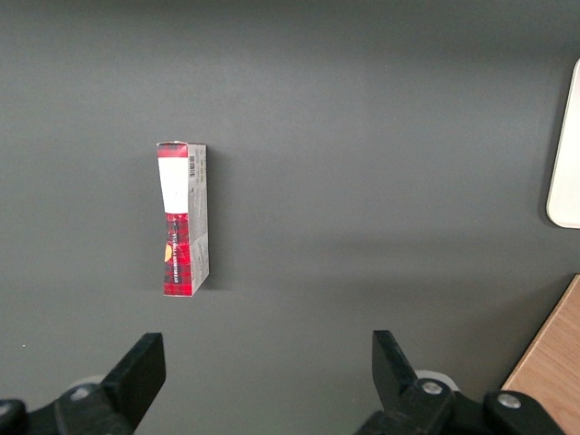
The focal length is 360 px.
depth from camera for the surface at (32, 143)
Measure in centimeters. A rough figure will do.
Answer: 54 centimeters
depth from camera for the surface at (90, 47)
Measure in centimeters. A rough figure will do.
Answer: 51 centimeters
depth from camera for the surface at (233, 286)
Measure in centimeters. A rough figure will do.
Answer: 58 centimeters
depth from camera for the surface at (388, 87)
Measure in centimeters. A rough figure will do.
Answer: 52 centimeters
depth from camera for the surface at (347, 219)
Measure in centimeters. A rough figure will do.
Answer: 55 centimeters
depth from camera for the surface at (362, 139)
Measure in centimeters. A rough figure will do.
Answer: 53 centimeters
